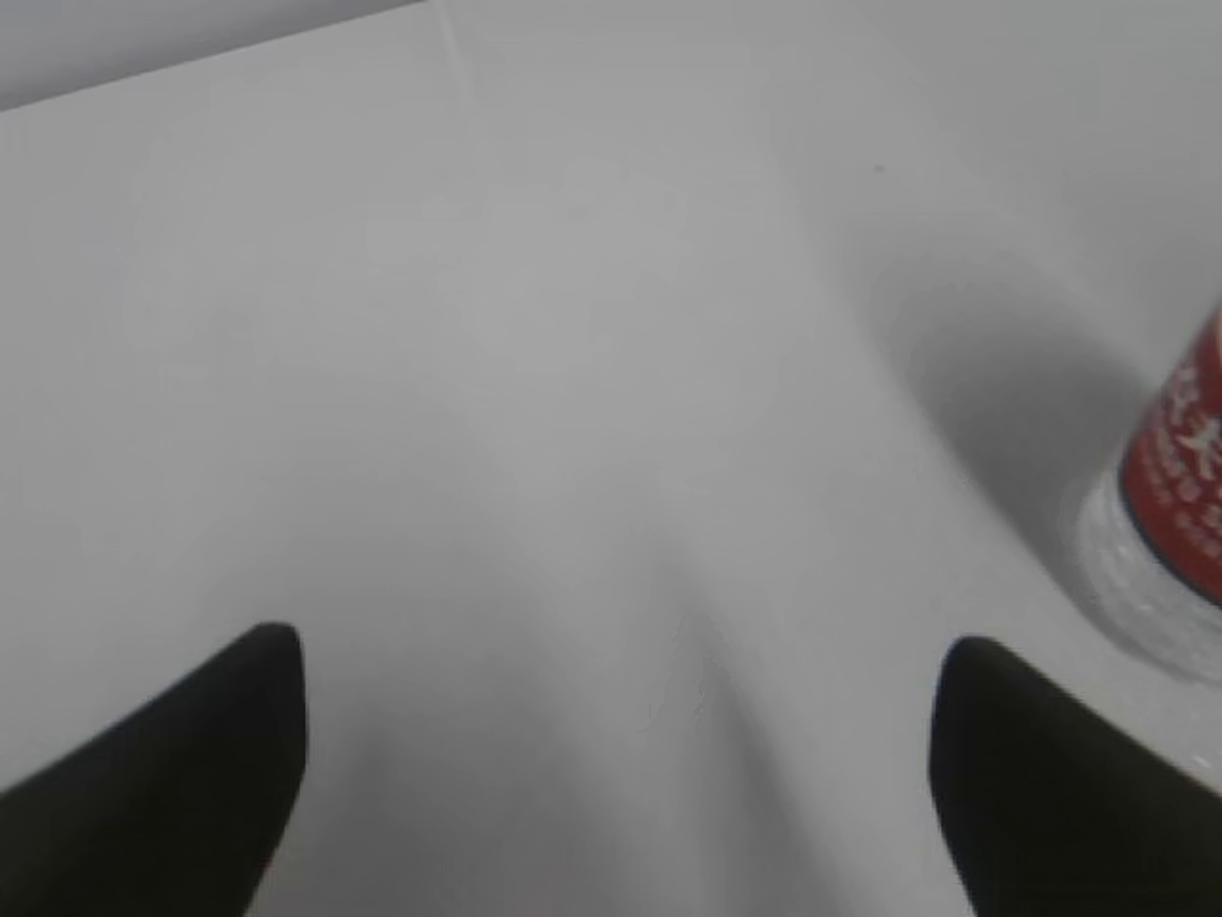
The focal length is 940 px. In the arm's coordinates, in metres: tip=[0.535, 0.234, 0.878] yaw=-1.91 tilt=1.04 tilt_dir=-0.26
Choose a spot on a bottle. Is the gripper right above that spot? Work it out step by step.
Bottle: at (1148, 539)
Spot straight below the gripper: (687, 877)
Offset right in the picture ≈ 0.104 m
Offset up in the picture ≈ 0.058 m
Picture right, in the arm's axes = (cos(yaw), sin(yaw)) = (cos(-1.91), sin(-1.91)) = (-0.333, -0.943)
Picture up, in the arm's axes = (-sin(yaw), cos(yaw)) = (0.943, -0.333)
Move = offset right × picture right + offset up × picture up = 0.104 × (-0.333, -0.943) + 0.058 × (0.943, -0.333) = (0.020, -0.117) m
Target = tip + move = (0.535, 0.234) + (0.020, -0.117) = (0.555, 0.117) m
Length of the move = √(0.020² + (-0.117)²) = 0.119 m
Lined up (within 0.02 m)? 0.119 ≥ 0.02, so no
